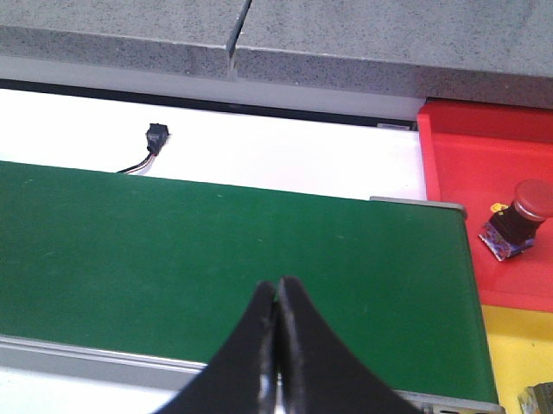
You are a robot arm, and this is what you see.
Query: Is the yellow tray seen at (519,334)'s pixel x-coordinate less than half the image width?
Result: no
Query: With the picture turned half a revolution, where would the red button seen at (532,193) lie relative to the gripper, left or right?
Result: left
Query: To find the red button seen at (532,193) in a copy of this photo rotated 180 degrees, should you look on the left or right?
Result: left
